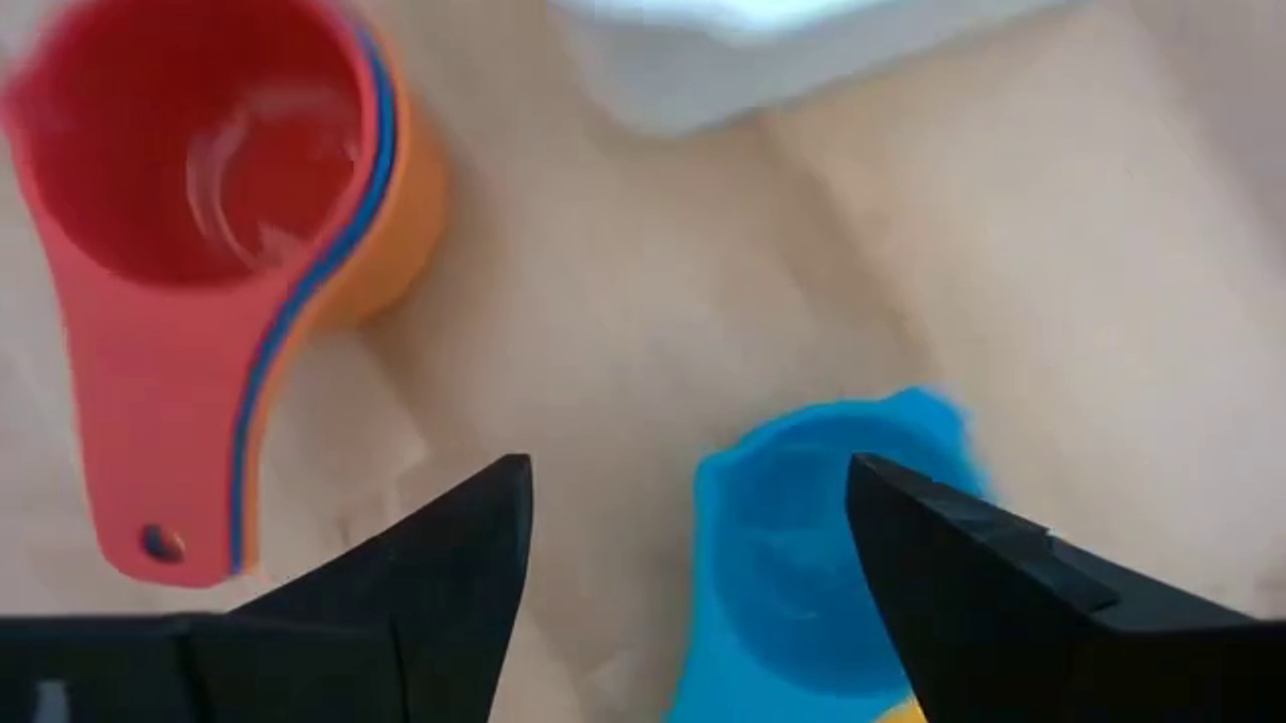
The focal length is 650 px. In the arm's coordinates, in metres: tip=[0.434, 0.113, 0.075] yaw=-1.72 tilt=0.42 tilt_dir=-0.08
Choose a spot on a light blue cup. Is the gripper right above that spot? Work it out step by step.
Light blue cup: pixel (816, 553)
Going straight down, the gripper lands at: (685, 446)
Offset right in the picture ≈ 0.038 m
Offset up in the picture ≈ -0.031 m
Picture right, in the arm's axes = (cos(yaw), sin(yaw)) = (cos(-1.72), sin(-1.72)) = (-0.149, -0.989)
Picture up, in the arm's axes = (-sin(yaw), cos(yaw)) = (0.989, -0.149)
Move = offset right × picture right + offset up × picture up = 0.038 × (-0.149, -0.989) + (-0.031) × (0.989, -0.149) = (-0.036, -0.033) m
New position = tip + move = (0.434, 0.113) + (-0.036, -0.033) = (0.398, 0.080) m
Distance to move = √((-0.036)² + (-0.033)²) = 0.049 m
Lined up (within 0.02 m)? 0.049 ≥ 0.02, so no
